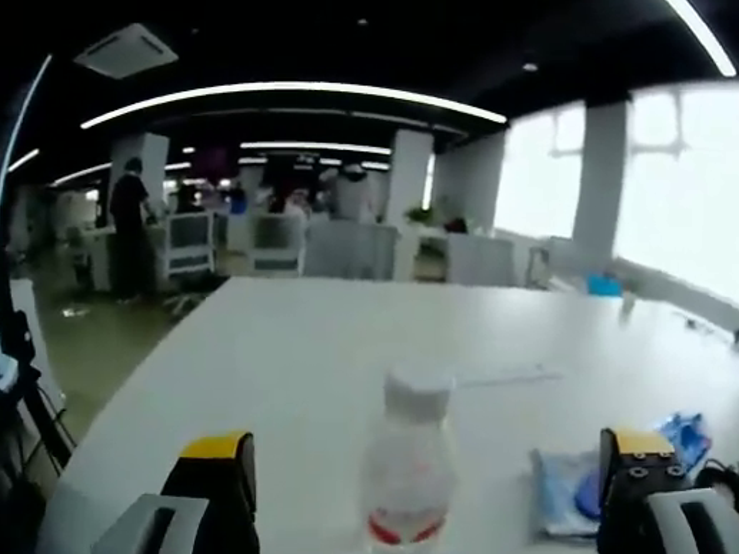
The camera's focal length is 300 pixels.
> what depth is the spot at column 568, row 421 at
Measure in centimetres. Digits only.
31.8
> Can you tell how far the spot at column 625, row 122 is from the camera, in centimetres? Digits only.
183.9
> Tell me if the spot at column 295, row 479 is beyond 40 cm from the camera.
no
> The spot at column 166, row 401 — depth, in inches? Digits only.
12.5
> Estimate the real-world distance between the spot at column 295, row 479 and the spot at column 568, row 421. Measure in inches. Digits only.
14.1
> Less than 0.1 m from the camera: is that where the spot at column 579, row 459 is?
no
